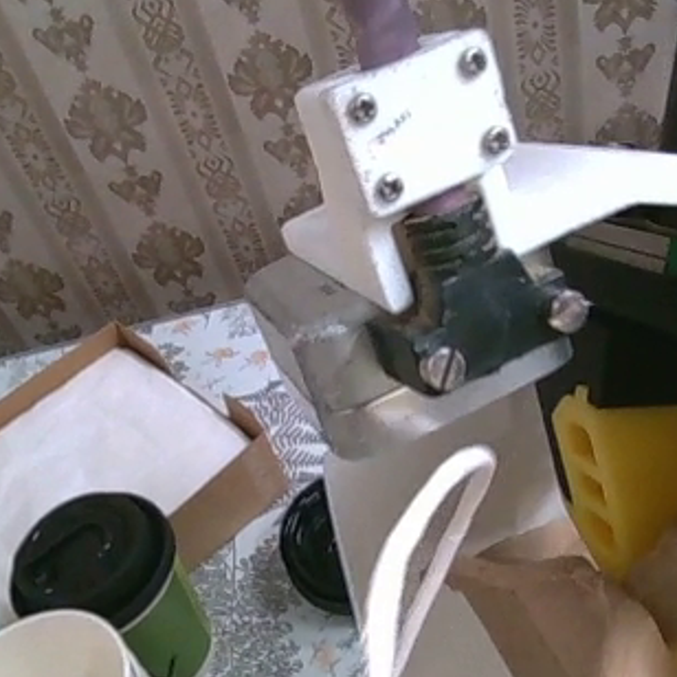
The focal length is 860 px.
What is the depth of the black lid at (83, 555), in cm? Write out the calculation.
True span ≈ 8.3 cm
Opposite edges: (19, 548), (172, 565)
Span in pixels = √((172 − 19)² + (565 − 548)²) = 154 px
Distance = focal length × true span ÷ span in pixels = 860 × 8.3 ÷ 154 = 46.4 cm
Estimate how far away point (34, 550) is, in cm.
44.4
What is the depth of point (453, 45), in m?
0.09
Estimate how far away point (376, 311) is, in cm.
11.2
